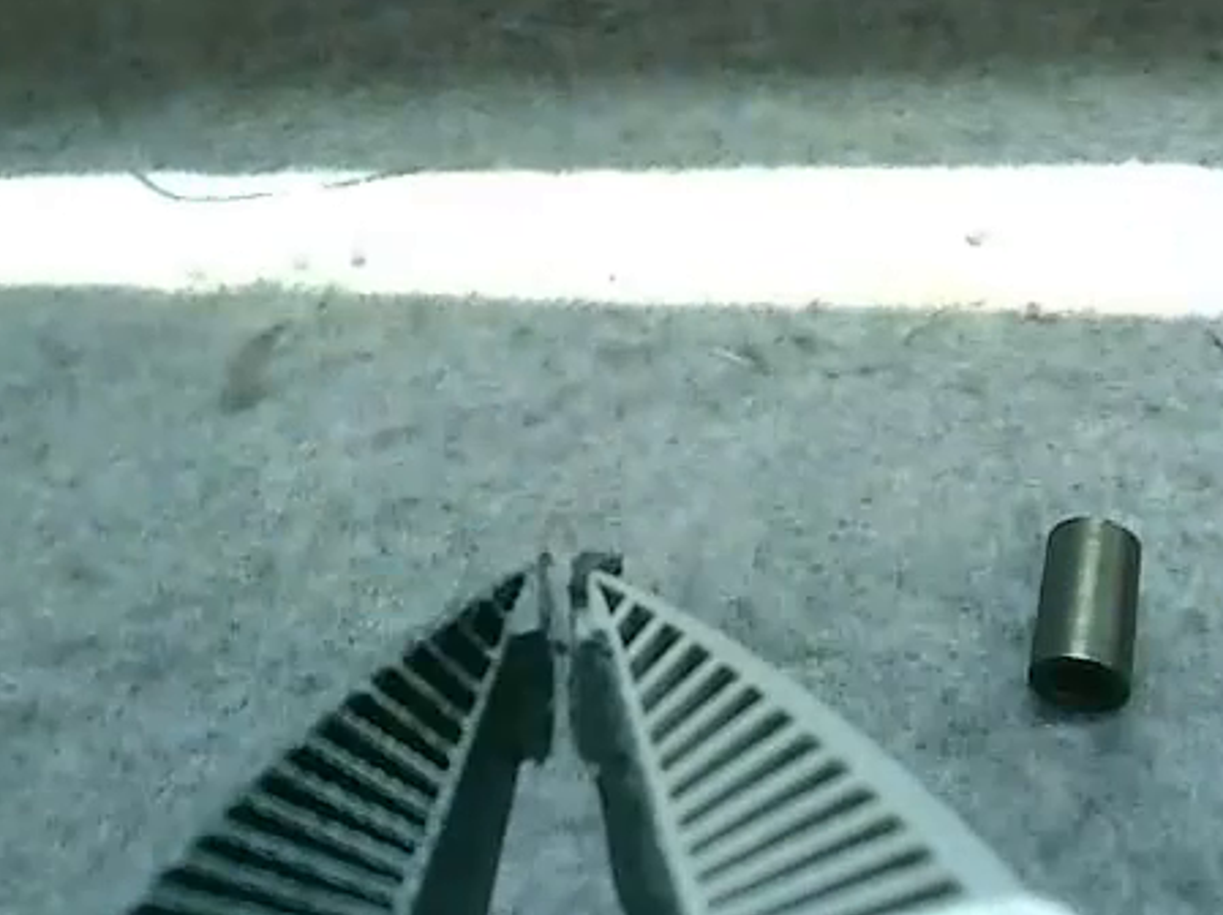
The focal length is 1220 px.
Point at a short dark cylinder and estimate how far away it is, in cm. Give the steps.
Location: (1090, 592)
Opposite edges: (1076, 710), (1096, 517)
Apparent size = √((1096 - 1076)² + (710 - 517)²) = 194 px
Physical size ≈ 3.7 cm
Depth = focal length × physical size / apparent size = 1220 × 3.7 / 194 = 23.3 cm
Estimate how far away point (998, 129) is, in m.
0.352
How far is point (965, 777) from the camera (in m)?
0.221
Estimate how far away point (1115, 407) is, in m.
0.281
